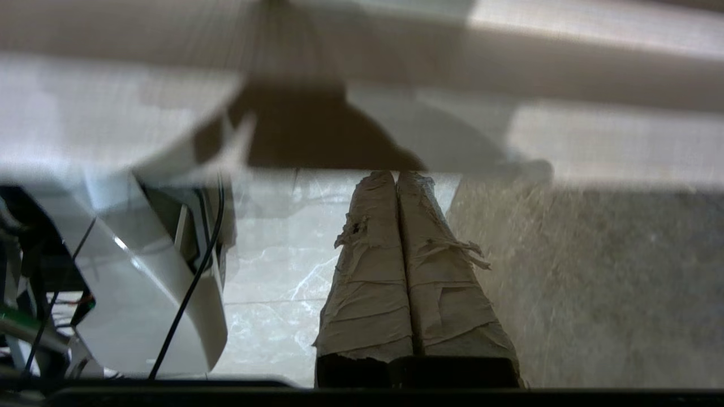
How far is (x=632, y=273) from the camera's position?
38.2 cm

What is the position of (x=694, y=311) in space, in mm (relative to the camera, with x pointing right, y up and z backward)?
(296, -96, -327)

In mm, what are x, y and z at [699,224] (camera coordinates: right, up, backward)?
(299, -16, -324)

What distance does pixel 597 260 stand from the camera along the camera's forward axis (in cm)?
42.2

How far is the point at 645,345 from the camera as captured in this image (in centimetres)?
36.5

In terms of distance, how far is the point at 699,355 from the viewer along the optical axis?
32.1 cm

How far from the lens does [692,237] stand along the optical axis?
329 millimetres

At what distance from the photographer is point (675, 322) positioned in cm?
34.0

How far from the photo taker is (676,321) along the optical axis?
33.9cm

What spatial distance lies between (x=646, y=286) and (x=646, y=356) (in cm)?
7.1

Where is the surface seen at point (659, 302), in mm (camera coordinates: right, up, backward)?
(287, -94, -354)

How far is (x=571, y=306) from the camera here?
1.476ft

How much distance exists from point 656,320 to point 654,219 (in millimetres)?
101

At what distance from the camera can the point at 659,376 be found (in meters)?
0.353
